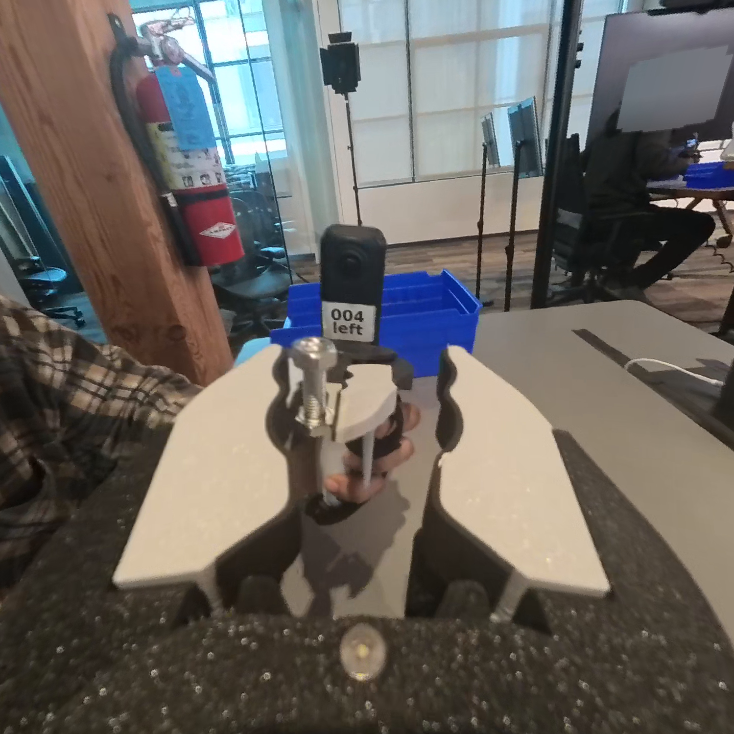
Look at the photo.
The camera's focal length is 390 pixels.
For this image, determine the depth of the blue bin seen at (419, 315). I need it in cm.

Roughly 51.3 cm

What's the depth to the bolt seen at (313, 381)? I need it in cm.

Roughly 16.1 cm

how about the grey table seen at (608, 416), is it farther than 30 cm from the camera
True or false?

True

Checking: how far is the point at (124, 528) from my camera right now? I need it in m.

Roughly 0.066 m

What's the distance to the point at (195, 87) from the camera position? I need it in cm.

Roughly 65.1 cm

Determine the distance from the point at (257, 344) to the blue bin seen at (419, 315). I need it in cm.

Roughly 36.1 cm

